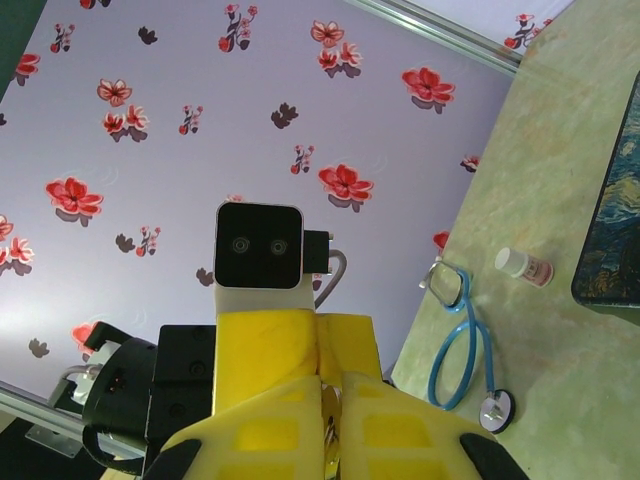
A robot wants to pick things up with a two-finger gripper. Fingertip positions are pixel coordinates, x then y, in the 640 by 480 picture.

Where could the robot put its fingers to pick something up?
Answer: [[518, 289], [539, 248]]

